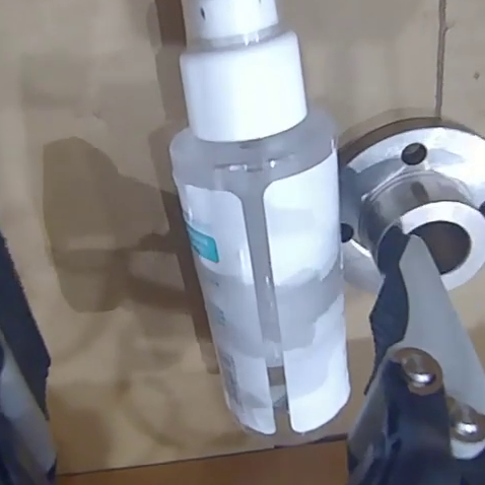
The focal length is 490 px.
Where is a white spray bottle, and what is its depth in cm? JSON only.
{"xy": [253, 156], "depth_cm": 10.3}
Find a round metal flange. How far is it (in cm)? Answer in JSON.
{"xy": [429, 179], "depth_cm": 13.4}
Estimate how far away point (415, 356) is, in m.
0.091
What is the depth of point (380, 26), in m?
0.122
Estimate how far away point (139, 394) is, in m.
0.189
